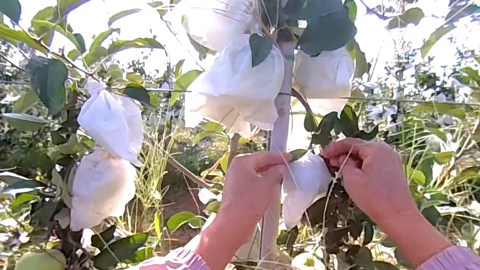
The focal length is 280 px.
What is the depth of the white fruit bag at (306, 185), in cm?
40.2
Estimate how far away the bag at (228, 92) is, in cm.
38.2
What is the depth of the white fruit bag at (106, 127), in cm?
39.5
